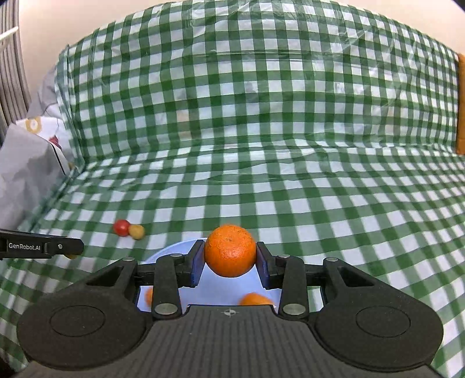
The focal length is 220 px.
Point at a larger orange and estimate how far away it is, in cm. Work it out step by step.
Location: (230, 252)
Opposite edges: (204, 250), (255, 250)
Span in the image = 255 - 204 = 51 px
Actual span ≈ 3.0 cm
Distance = focal length · actual span / span in the image = 220 · 3.0 / 51 = 12.9 cm
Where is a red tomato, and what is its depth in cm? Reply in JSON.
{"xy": [121, 225], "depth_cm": 34.6}
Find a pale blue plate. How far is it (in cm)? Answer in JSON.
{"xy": [215, 290], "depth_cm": 25.9}
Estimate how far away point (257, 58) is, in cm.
47.0
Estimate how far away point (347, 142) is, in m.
0.536
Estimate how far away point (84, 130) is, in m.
0.528
